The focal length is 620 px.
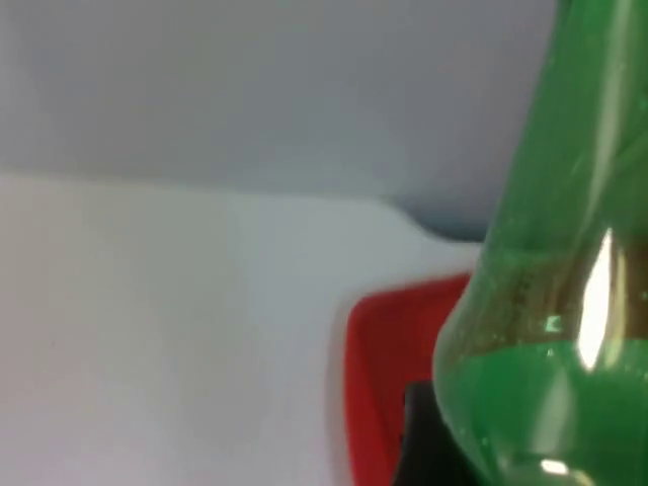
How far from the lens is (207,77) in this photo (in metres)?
0.32

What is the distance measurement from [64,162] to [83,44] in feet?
0.37

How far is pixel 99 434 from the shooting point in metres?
0.35

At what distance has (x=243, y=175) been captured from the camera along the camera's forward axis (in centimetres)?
41.2

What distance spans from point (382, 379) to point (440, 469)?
30.9cm

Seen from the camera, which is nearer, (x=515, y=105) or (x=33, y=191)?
(x=515, y=105)

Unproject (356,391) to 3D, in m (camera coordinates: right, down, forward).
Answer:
(0.017, 0.081, 0.367)

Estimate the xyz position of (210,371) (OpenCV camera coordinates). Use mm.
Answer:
(-72, 71, 379)

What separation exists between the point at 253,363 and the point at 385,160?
154mm

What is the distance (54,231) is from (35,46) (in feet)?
0.43

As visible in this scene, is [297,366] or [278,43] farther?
[297,366]

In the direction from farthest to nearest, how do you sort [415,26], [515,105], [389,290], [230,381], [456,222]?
[456,222] > [389,290] > [230,381] > [515,105] > [415,26]

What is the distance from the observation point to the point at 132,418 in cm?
36.1

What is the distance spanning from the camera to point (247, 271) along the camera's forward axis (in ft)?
1.33

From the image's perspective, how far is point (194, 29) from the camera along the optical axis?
0.29m

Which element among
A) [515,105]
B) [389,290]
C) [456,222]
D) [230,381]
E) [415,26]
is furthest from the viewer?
[456,222]

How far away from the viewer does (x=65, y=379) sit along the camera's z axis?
363 millimetres

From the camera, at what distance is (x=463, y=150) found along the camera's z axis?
391mm

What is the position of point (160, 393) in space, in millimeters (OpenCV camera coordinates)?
(-99, 82, 369)

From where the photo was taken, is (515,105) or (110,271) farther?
(110,271)

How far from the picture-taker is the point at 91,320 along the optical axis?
0.38 m

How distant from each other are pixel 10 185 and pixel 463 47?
0.29 m

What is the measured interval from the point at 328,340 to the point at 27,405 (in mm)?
178
